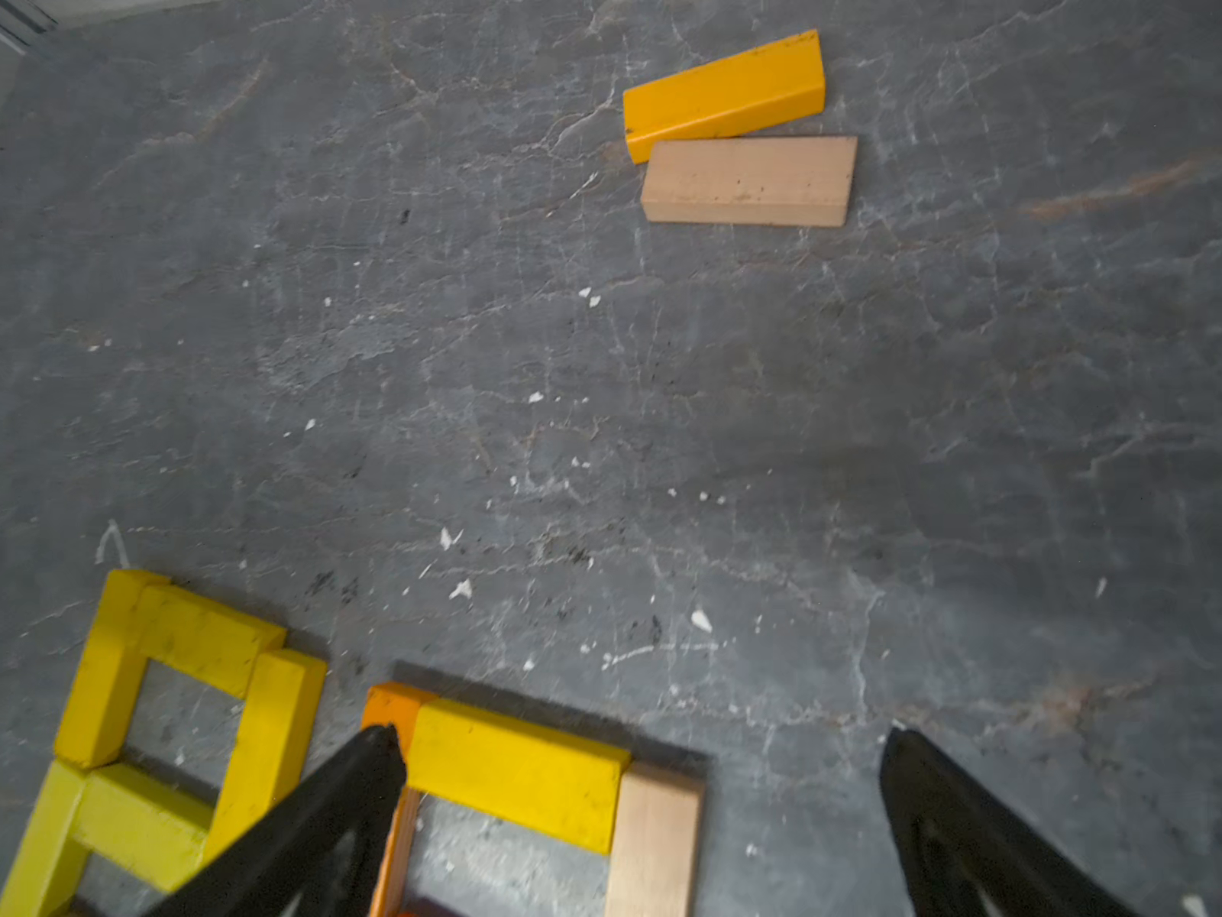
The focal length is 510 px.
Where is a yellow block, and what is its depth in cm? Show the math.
Position in the image: (764, 87)
Edge pixels: (626, 125), (822, 69)
Size in the image = sqrt((822 - 626)^2 + (125 - 69)^2) = 204 px
Actual size ≈ 8.9 cm
Distance = focal length * actual size / size in the image = 510 * 8.9 / 204 = 22.2 cm
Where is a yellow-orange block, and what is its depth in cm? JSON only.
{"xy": [189, 632], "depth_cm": 25.7}
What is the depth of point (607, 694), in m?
0.209
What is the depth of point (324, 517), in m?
0.266
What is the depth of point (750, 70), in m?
0.231
